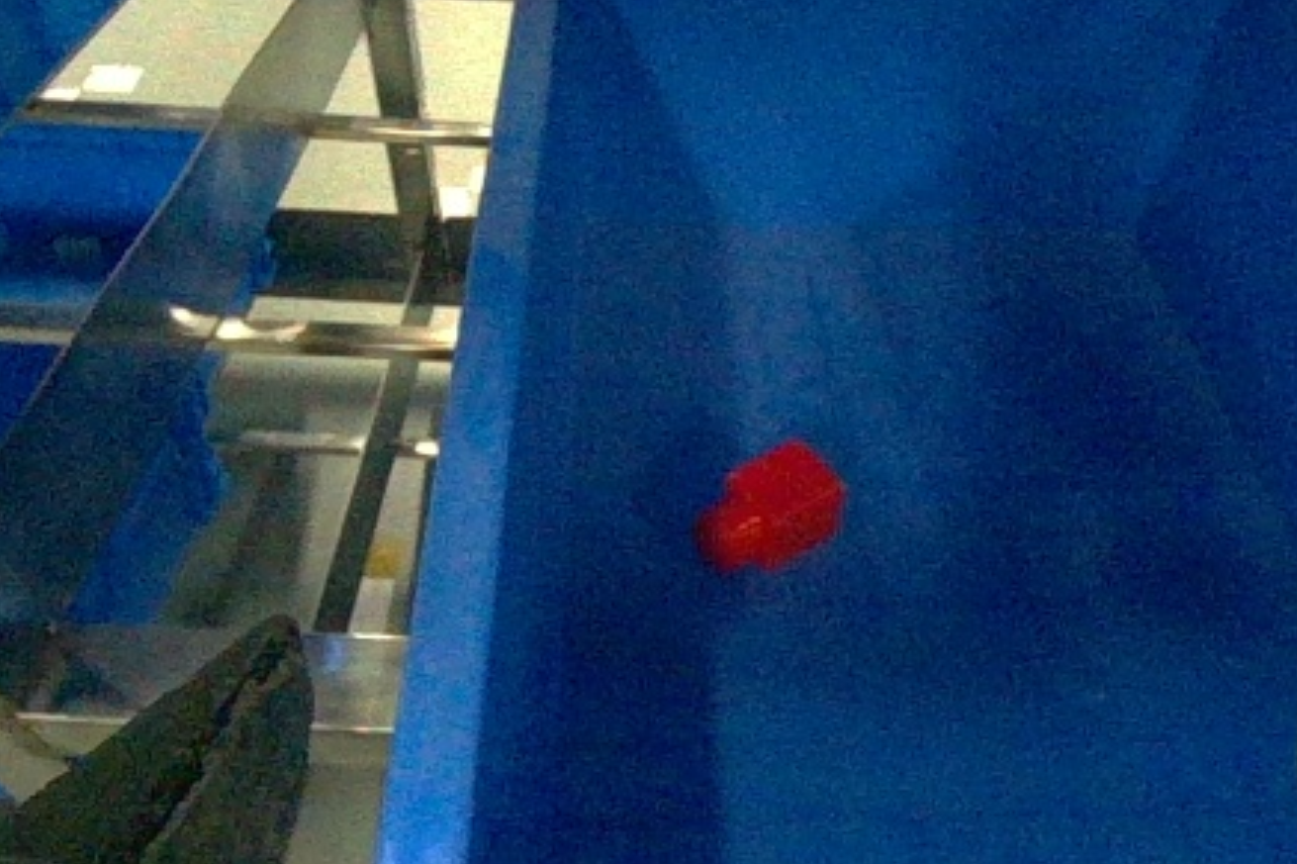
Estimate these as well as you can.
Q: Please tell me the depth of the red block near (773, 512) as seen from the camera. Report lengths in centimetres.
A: ~46.4 centimetres
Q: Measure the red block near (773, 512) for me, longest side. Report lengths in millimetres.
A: ~63 millimetres
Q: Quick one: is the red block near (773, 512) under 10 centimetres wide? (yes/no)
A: yes
